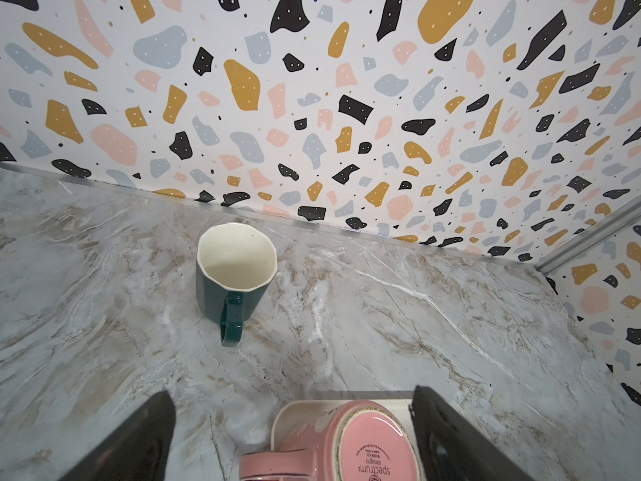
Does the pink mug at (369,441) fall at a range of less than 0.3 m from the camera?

Yes

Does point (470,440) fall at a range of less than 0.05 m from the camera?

No

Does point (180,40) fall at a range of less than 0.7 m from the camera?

Yes

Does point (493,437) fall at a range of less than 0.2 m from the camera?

No

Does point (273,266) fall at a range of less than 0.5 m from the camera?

Yes

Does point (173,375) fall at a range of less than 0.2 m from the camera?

No

